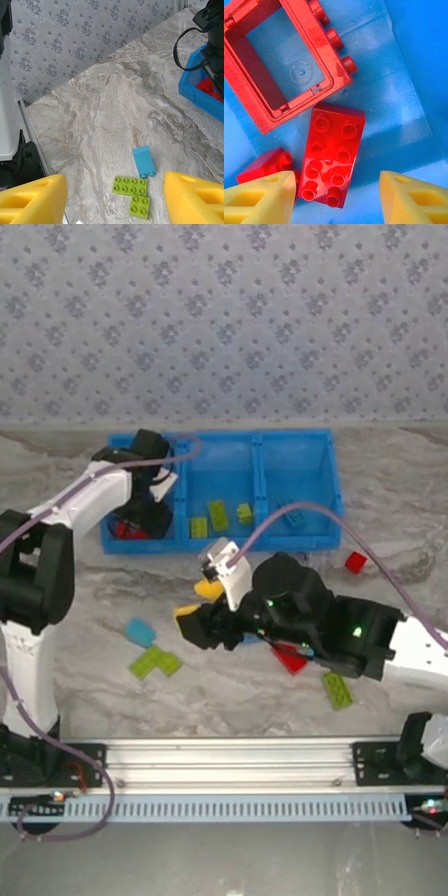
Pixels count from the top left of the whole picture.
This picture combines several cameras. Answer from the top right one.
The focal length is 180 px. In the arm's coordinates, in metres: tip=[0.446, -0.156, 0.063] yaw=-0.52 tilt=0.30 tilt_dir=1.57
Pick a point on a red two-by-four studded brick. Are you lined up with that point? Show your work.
Red two-by-four studded brick: pixel (331, 154)
Where the gripper would land: (341, 165)
Gap right in the image ≈ -0.006 m
Gap up in the image ≈ 0.007 m
Image right, in the arm's axes = (cos(yaw), sin(yaw)) = (cos(-0.52), sin(-0.52)) = (0.868, -0.497)
Image up, in the arm's axes = (-sin(yaw), cos(yaw)) = (0.497, 0.868)
Move = gap right · image right + gap up · image up = -0.006 · (0.868, -0.497) + 0.007 · (0.497, 0.868) = (-0.002, 0.009) m
New position = tip + move = (0.446, -0.156) + (-0.002, 0.009) = (0.444, -0.147) m
Distance to move = √((-0.002)² + 0.009²) = 0.009 m
Lined up (within 0.02 m)? 0.009 < 0.02, so yes
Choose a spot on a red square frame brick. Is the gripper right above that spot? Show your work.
Red square frame brick: pixel (278, 60)
Where the gripper would land: (341, 165)
Gap right in the image ≈ -0.043 m
Gap up in the image ≈ 0.063 m
Image right, in the arm's axes = (cos(yaw), sin(yaw)) = (cos(-0.52), sin(-0.52)) = (0.868, -0.497)
Image up, in the arm's axes = (-sin(yaw), cos(yaw)) = (0.497, 0.868)
Move = gap right · image right + gap up · image up = -0.043 · (0.868, -0.497) + 0.063 · (0.497, 0.868) = (-0.006, 0.076) m
New position = tip + move = (0.446, -0.156) + (-0.006, 0.076) = (0.440, -0.080) m
Distance to move = √((-0.006)² + 0.076²) = 0.076 m
Lined up (within 0.02 m)? 0.076 ≥ 0.02, so no
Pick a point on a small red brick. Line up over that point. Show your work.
Small red brick: pixel (268, 164)
Where the gripper would land: (341, 165)
Gap right in the image ≈ -0.045 m
Gap up in the image ≈ -0.002 m
Image right, in the arm's axes = (cos(yaw), sin(yaw)) = (cos(-0.52), sin(-0.52)) = (0.868, -0.497)
Image up, in the arm's axes = (-sin(yaw), cos(yaw)) = (0.497, 0.868)
Move = gap right · image right + gap up · image up = -0.045 · (0.868, -0.497) + (-0.002) · (0.497, 0.868) = (-0.040, 0.021) m
New position = tip + move = (0.446, -0.156) + (-0.040, 0.021) = (0.406, -0.135) m
Distance to move = √((-0.040)² + 0.021²) = 0.045 m
Lined up before moving (within 0.02 m)? 0.045 ≥ 0.02, so no
